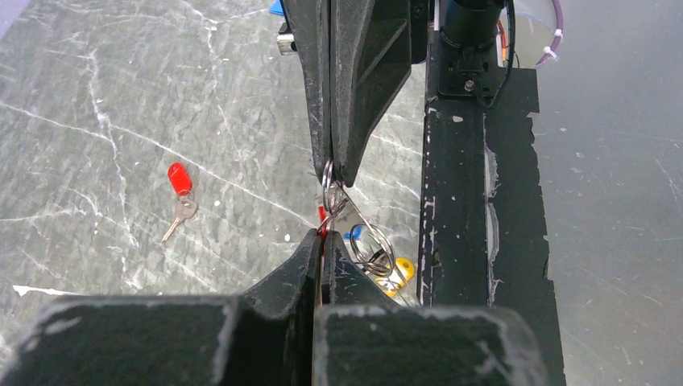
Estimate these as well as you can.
**Question:** To widen the gripper's gap from the yellow tag, is a move to the left or to the right needed?
**Answer:** left

**Question:** On screen, must the yellow tag move down or up to reach the silver key at (186, 208)?
**Answer:** up

**Question:** Would the fingertips end up beyond the silver key at (186, 208) if the gripper moved forward exactly 40 cm? Answer yes or no.
**Answer:** Yes

**Question:** From the red-headed key at (179, 177), which vertical direction in the image leads to the yellow tag? Say up or down.
**Answer:** down

**Question:** to avoid bumping into the red-headed key at (179, 177), should the gripper go left or right?
**Answer:** right

**Question:** Determine whether the silver key at (186, 208) lies to the left or right of the gripper fingers in image coordinates.
**Answer:** left

